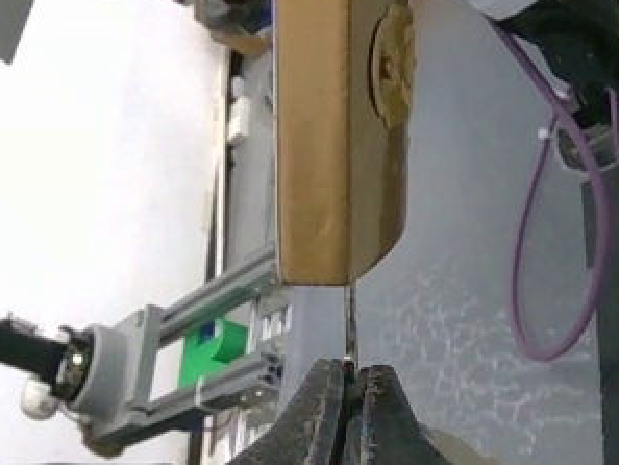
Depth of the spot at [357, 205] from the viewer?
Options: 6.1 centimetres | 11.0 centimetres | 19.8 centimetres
11.0 centimetres

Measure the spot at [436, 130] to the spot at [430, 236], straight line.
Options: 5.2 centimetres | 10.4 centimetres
10.4 centimetres

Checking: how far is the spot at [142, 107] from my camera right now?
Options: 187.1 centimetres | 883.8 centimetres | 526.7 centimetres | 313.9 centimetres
313.9 centimetres

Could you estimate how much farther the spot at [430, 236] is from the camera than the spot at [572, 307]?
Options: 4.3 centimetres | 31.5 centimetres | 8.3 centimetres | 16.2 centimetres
16.2 centimetres

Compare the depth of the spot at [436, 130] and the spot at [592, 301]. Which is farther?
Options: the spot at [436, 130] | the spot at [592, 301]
the spot at [436, 130]

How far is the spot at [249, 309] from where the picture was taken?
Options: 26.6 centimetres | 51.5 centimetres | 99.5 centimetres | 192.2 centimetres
99.5 centimetres

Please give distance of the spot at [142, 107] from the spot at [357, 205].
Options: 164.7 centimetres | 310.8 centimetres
310.8 centimetres

